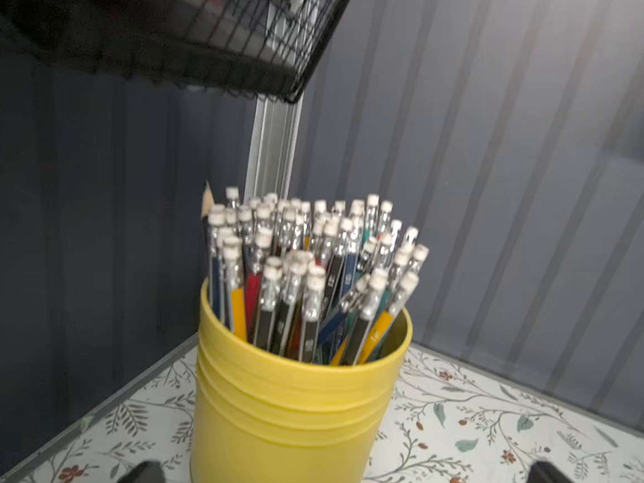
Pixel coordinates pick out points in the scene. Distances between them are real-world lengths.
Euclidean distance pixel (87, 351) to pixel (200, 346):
22 centimeters.
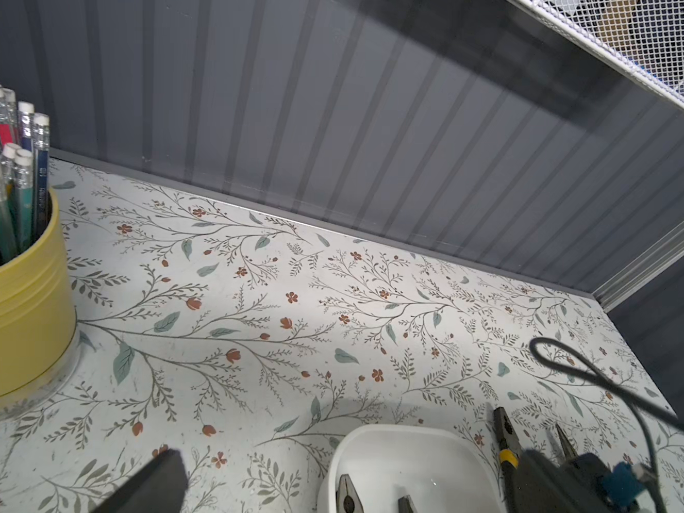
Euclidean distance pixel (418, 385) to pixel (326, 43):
42 centimeters.
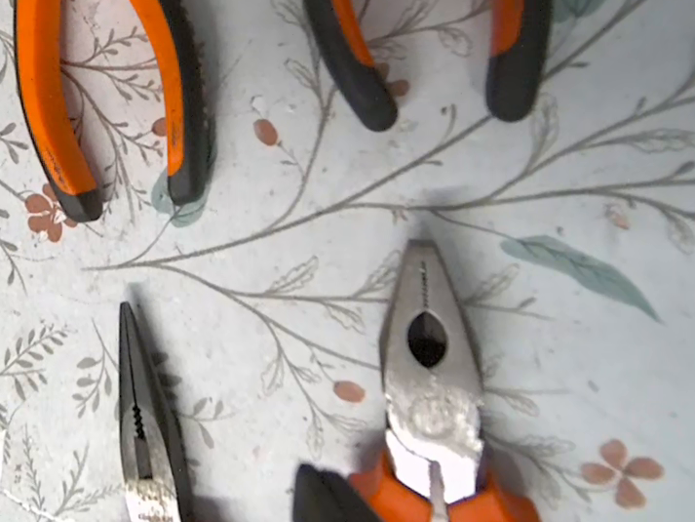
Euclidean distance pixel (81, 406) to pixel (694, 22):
19 centimeters.
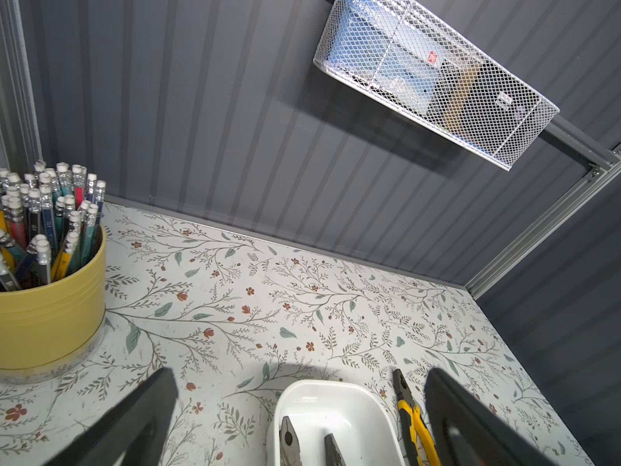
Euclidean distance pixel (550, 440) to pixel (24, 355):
85 centimeters.
